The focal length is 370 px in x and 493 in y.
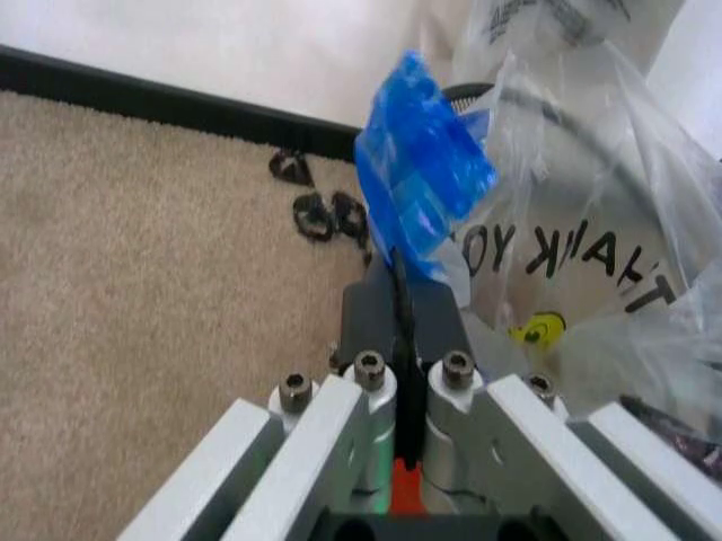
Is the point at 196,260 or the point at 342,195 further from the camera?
the point at 342,195

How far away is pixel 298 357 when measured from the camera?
16.97 inches

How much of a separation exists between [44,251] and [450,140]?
472 millimetres

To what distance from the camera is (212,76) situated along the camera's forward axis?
1.552ft

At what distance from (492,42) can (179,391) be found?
44.2 cm

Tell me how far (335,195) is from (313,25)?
0.173m

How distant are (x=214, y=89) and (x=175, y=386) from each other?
0.294 metres

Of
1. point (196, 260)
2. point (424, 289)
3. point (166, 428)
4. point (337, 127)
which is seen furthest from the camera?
point (337, 127)

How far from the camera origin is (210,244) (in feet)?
1.499

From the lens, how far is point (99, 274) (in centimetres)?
40.5

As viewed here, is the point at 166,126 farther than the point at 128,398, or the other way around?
the point at 166,126

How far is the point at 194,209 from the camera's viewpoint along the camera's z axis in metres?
0.471

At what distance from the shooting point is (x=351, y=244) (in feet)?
1.702

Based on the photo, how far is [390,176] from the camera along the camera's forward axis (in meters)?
0.122

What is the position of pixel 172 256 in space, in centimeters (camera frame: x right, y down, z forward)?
(-22.4, -1.7, 43.6)

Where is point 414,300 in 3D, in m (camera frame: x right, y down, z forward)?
(0.017, 0.006, 0.110)

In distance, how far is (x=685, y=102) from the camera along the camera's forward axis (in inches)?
21.48

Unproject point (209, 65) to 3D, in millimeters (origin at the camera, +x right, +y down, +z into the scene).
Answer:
(-191, -202, 464)

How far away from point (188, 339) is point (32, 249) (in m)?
0.185

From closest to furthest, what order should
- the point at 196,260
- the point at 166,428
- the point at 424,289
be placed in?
the point at 424,289 → the point at 166,428 → the point at 196,260

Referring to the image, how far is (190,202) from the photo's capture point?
0.472 m

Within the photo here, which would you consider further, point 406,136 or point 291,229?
point 291,229

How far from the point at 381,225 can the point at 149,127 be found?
1.611 ft
